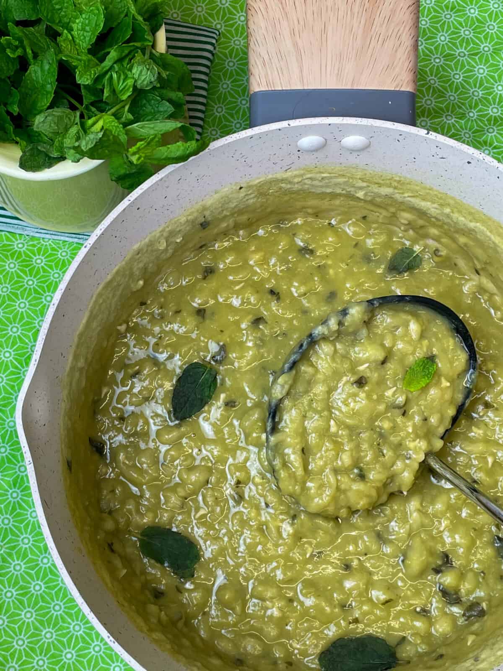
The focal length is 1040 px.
Q1. Estimate the camera's range to point (321,120). Give it in inches. Digits only.
A1. 13.2

Q2. Please tell me the depth of the mint leaf at (38,85) as seen from the camera. Give it in inches. Digits only.
A2. 12.9

Q3. Could you estimate how far the grey handle section at (331,105) is from the camera? Give it in inches. Digits only.
A3. 13.5

Q4. Distance, the grey handle section at (331,105) to the mint leaf at (38,85)? Give it in inches. Digits only.
A4. 3.7

Q5. In this picture, how far from the camera is point (390,341)? Give it in inches. Digits only.
A5. 14.1

Q6. Depth to point (236,299), please. Give it in inches. Digits only.
A6. 15.0

Q7. What's the distance between point (390,341) and point (385,187)? Give it in inches. Digits only.
A7. 2.2

